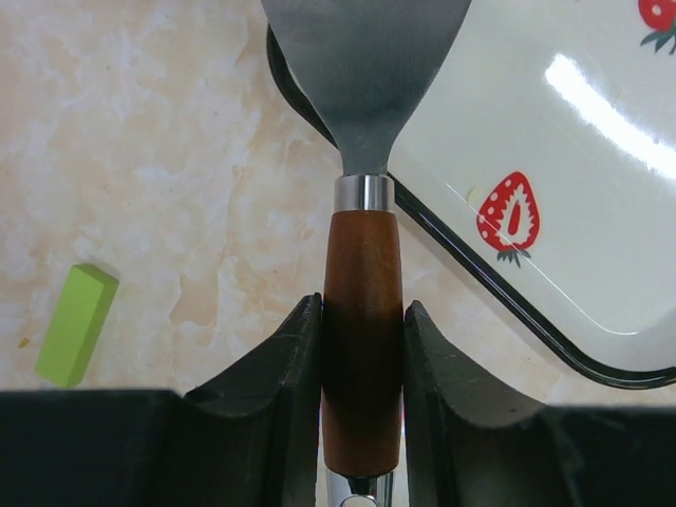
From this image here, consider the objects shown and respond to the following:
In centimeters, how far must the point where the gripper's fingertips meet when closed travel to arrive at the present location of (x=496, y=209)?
11.0

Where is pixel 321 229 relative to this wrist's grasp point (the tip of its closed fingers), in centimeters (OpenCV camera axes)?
(-1.6, -3.2, 9.9)

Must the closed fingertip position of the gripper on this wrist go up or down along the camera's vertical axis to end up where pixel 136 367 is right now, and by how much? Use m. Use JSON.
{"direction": "down", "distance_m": 0.050}

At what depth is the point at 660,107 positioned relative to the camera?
0.658ft

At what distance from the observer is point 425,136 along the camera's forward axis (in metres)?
0.227

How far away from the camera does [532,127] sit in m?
0.215

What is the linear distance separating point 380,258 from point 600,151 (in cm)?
14.8

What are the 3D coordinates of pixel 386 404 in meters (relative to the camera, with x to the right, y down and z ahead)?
(0.014, 0.043, 0.128)

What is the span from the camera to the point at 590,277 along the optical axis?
21.4cm

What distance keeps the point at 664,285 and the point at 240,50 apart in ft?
0.808

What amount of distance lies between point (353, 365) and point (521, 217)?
0.445 feet

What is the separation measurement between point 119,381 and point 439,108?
0.817 feet

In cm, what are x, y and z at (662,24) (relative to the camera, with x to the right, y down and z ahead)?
(14.7, -10.4, 19.7)

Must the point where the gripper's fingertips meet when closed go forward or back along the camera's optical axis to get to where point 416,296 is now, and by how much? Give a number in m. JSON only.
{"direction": "forward", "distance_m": 0.090}

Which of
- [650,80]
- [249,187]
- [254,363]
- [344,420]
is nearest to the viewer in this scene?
[254,363]

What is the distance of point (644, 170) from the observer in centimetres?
20.5

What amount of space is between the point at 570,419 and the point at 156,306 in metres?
0.276

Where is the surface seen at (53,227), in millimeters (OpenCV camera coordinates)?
(-176, -16, 290)

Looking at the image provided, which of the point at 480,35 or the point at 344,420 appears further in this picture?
the point at 480,35

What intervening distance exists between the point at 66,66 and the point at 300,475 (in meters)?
0.290

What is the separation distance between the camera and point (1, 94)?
289mm

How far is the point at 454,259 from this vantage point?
0.762 feet

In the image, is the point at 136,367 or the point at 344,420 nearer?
the point at 344,420

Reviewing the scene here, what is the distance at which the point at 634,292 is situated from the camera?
0.688 ft

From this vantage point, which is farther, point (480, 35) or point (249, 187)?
point (249, 187)

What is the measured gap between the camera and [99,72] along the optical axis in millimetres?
271

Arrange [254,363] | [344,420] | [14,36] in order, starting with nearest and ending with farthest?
[254,363] → [344,420] → [14,36]
